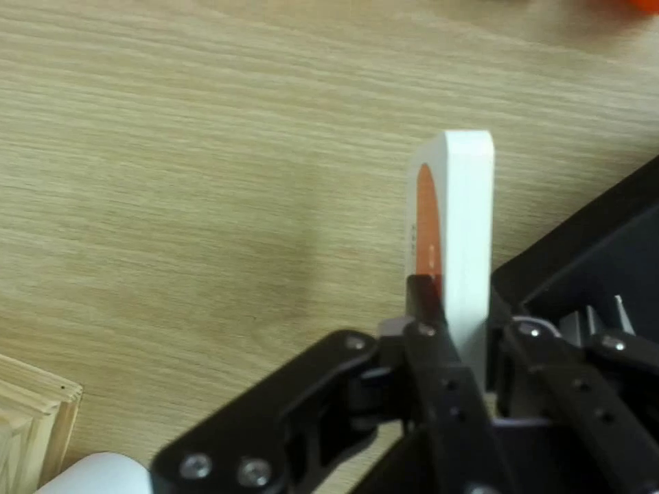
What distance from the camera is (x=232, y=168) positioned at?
295 mm

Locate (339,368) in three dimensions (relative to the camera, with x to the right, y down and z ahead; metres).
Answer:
(0.002, 0.027, 0.110)

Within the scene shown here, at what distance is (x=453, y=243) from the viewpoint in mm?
136

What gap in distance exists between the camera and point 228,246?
0.301 m

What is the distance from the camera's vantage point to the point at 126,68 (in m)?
0.296

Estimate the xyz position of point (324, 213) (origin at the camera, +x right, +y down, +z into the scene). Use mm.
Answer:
(-3, -19, 291)

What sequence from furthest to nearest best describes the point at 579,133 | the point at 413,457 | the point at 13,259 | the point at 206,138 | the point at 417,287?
the point at 13,259 → the point at 206,138 → the point at 579,133 → the point at 417,287 → the point at 413,457

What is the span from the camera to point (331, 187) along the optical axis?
288mm

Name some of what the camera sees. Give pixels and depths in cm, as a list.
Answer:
- orange book (468,213): 13.5 cm

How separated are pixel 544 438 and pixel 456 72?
0.226m

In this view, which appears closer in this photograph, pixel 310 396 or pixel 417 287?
pixel 310 396

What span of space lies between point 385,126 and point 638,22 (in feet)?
0.468

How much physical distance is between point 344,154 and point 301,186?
3.1cm

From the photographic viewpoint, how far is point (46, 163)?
0.310m

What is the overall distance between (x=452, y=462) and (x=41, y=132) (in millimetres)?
315

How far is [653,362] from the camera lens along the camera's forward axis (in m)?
0.108

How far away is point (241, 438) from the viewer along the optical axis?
0.296ft
